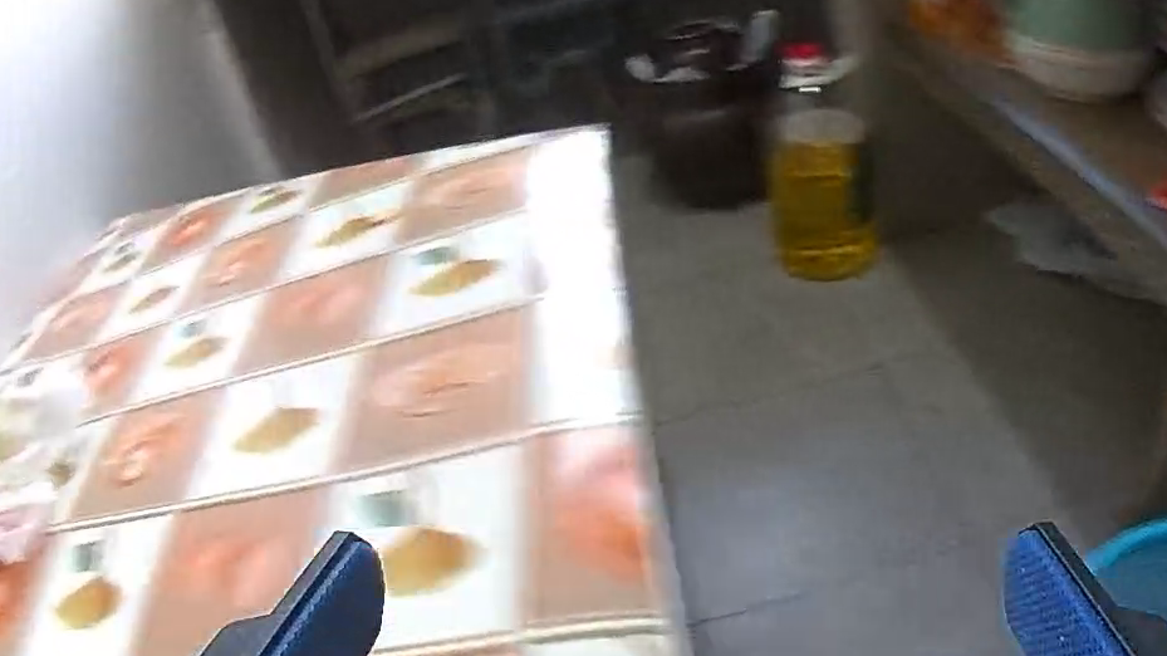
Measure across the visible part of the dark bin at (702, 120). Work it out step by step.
Physical size ≈ 32.7 cm
Opposite edges: (689, 206), (699, 20)
Size in pixels = √((699 − 689)² + (206 − 20)²) = 186 px
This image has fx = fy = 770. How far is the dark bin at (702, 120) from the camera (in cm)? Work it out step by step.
Depth = focal length × physical size / size in pixels = 770 × 32.7 / 186 = 135.4 cm
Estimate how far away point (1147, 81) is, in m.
0.666
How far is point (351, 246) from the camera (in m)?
0.481
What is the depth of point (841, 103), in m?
1.055
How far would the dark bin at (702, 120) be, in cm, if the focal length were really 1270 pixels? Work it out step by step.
Depth = focal length × physical size / size in pixels = 1270 × 32.7 / 186 = 223.3 cm
